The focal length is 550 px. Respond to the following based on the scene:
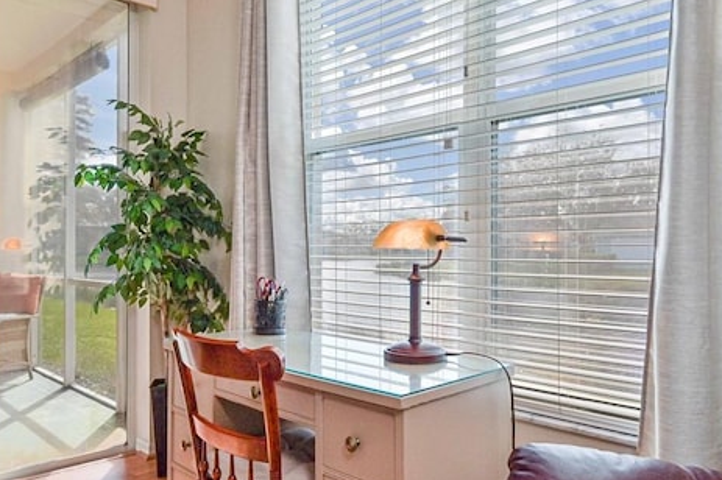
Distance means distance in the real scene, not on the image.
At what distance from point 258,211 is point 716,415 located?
1.75 meters

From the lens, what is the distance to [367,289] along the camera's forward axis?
2181mm

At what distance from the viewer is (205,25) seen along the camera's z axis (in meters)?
2.99

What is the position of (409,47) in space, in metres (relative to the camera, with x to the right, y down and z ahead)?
(0.17, -0.70, 2.03)

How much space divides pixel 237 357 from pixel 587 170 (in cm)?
107

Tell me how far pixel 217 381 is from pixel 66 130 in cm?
176

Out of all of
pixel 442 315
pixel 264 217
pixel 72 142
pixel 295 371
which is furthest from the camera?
pixel 72 142

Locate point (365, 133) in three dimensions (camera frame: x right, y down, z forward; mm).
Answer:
(18, -418, 2190)

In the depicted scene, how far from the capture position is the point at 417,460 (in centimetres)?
123

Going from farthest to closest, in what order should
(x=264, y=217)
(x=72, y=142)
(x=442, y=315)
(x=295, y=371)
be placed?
(x=72, y=142) > (x=264, y=217) > (x=442, y=315) > (x=295, y=371)

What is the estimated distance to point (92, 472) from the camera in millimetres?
2647

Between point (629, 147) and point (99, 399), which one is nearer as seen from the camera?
point (629, 147)

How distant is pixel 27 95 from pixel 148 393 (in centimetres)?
159

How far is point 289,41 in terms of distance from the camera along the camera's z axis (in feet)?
7.75

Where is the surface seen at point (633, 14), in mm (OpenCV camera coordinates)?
(727, -599, 1496)

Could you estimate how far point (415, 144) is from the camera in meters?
2.02

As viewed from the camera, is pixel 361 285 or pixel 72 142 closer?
pixel 361 285

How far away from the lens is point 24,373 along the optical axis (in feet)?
8.65

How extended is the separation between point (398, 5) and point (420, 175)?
2.12 ft

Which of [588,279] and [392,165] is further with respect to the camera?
[392,165]

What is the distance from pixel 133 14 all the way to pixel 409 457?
2.79 m

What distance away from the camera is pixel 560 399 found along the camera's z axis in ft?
5.23

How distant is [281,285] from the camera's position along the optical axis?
2.10 m
